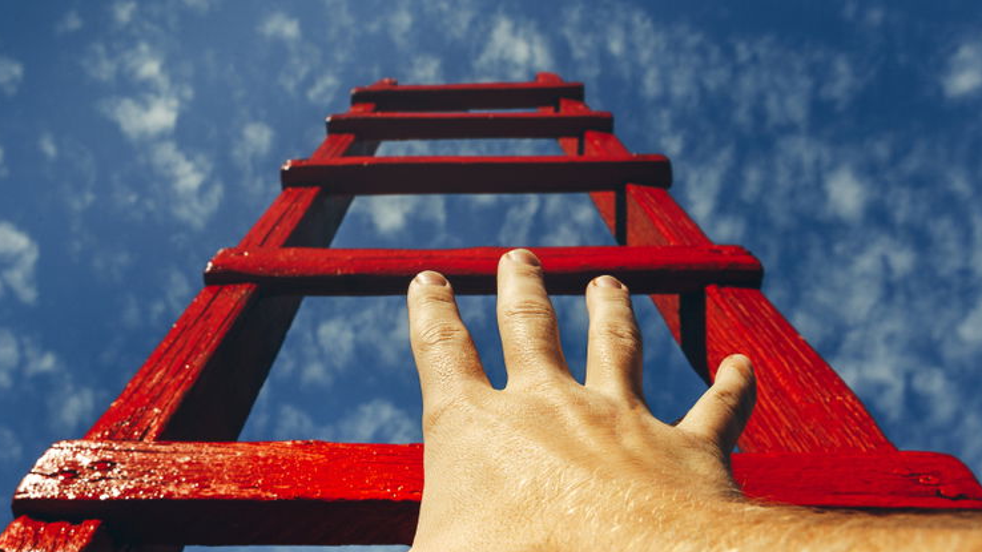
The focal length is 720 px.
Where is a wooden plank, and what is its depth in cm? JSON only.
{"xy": [394, 488], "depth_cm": 40.0}
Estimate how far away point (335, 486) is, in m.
0.399
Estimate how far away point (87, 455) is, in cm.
42.5
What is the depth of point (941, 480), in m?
0.396
